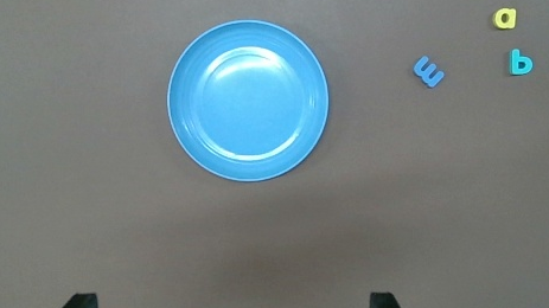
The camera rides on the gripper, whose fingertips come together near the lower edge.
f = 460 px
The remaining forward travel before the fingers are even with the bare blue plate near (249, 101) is 42.4 centimetres.
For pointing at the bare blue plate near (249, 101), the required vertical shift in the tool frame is up.
